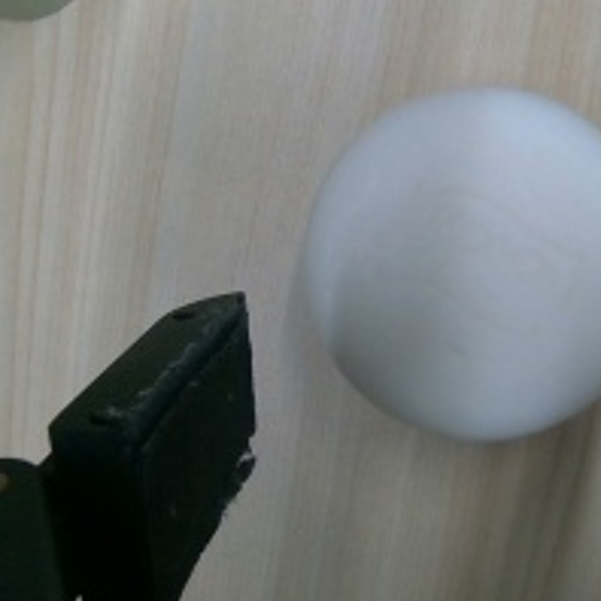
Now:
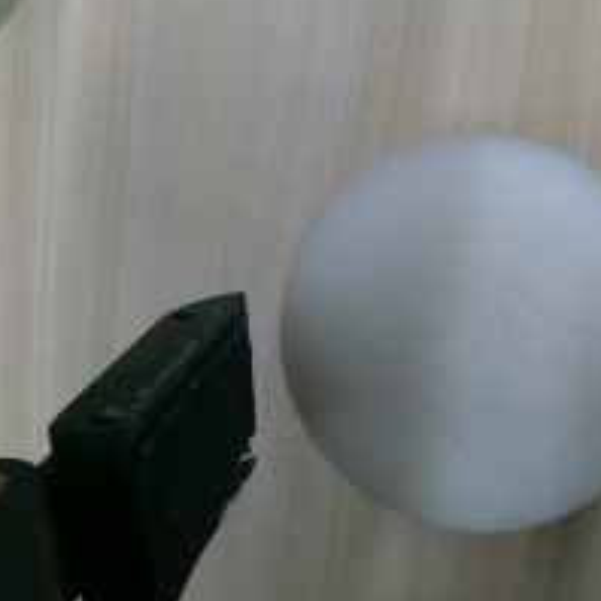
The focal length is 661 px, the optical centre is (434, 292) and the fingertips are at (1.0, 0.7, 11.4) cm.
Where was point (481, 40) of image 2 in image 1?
[492, 23]
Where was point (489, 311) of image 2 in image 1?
[489, 233]
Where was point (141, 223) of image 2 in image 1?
[181, 176]
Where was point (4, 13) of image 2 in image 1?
out of view
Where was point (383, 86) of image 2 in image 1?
[404, 60]
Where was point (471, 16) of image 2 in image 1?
[485, 2]
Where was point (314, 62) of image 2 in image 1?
[343, 38]
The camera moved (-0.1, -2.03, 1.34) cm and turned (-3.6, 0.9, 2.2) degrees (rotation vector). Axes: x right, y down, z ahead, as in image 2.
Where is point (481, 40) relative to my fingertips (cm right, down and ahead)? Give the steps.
Same point in image 1: (492, 23)
Lens distortion: small
Corrected for the turn = (492, 23) rotated by (3.6, -0.9, -2.2) degrees = (472, -28)
Disparity in y = -28 - 40 = -68 px
Pixels from centre = -28 - 292 = -320 px
Depth = (focal length * move down - pixels from centre * move ahead) / disparity = (661 * (-2.03) - (-320) * 1.34) / (-68) = (-1341.83 - (-428.8)) / (-68) = -913.03 / (-68) = 13.4 cm
Right of the camera = (x - centre x) * depth / focal length = (481 - 434) * 13.4 / 661 = 1.0 cm
Down from the camera = (y - centre y) * depth / focal length = (40 - 292) * 13.4 / 661 = -5.1 cm
From the fingertips = (right, down, depth) - fingertips = (1.0, -5.1, 13.4) - (1.0, 0.7, 11.4) = (0.0, -5.8, 2.0) cm
Between the fingers? no
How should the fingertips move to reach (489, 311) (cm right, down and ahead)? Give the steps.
Same point in image 1: (489, 233)
Lens distortion: small
Corrected for the turn = (489, 233) rotated by (3.6, -0.9, -2.2) degrees = (476, 189)
Disparity in y = 189 - 311 = -122 px
Pixels from centre = 189 - 292 = -103 px
Depth = (focal length * move down - pixels from centre * move ahead) / disparity = (661 * (-2.03) - (-103) * 1.34) / (-122) = (-1341.83 - (-138.02)) / (-122) = -1203.81 / (-122) = 9.9 cm
Right of the camera = (x - centre x) * depth / focal length = (489 - 434) * 9.9 / 661 = 0.8 cm
Down from the camera = (y - centre y) * depth / focal length = (311 - 292) * 9.9 / 661 = 0.3 cm
From the fingertips = (right, down, depth) - fingertips = (0.8, 0.3, 9.9) - (1.0, 0.7, 11.4) = (-0.2, -0.4, -1.5) cm
Between the fingers? yes
